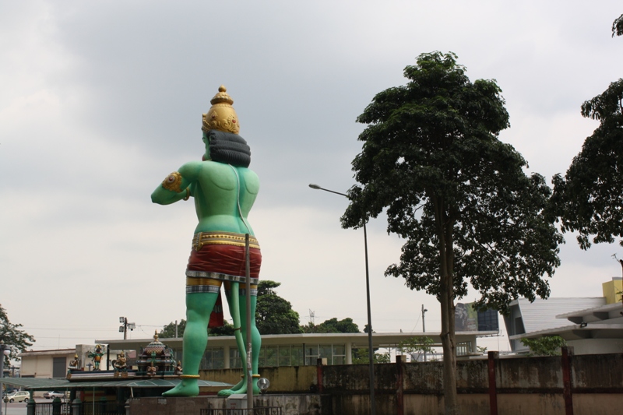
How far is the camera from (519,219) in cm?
2400

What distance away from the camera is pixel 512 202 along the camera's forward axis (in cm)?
2381

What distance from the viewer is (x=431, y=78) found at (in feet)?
78.5

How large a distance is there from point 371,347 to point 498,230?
19.7 ft

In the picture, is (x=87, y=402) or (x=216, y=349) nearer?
(x=87, y=402)

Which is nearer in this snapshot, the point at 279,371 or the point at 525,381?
the point at 525,381

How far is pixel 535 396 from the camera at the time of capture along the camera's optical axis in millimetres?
22406

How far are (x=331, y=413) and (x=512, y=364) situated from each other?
8.36m

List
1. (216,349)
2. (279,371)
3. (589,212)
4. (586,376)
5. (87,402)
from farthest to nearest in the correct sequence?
(216,349), (279,371), (87,402), (586,376), (589,212)

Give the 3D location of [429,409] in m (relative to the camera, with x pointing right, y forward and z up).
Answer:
(4.28, 25.33, -7.32)

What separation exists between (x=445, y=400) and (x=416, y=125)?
912 centimetres

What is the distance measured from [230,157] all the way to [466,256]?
9.68m

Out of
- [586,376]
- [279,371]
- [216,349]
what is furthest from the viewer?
[216,349]

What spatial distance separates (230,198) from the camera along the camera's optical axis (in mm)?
20297

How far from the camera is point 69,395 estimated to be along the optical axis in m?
27.2

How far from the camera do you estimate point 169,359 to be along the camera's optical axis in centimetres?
2514

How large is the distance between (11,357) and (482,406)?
60423 millimetres

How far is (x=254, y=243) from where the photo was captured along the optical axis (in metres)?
20.4

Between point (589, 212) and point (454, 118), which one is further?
point (454, 118)

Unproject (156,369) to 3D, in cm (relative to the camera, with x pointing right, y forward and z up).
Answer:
(-544, 2458, -571)

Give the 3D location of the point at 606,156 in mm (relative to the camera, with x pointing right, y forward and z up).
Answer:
(6996, 16562, 1201)

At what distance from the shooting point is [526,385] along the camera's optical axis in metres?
22.7

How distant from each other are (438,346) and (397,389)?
26.9 m
